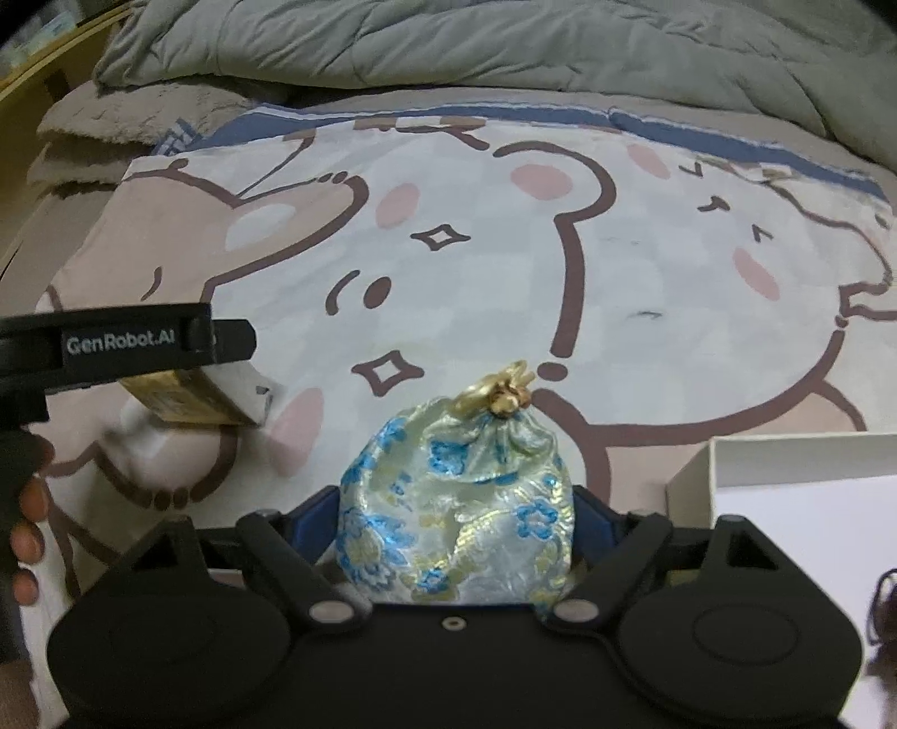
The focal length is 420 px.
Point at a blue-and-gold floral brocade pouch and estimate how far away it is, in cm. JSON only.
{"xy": [456, 502], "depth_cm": 11.5}
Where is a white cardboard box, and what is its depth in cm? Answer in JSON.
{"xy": [777, 489], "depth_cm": 15.6}
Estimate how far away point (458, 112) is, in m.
0.337
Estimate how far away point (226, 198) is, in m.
0.316
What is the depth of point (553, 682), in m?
0.042
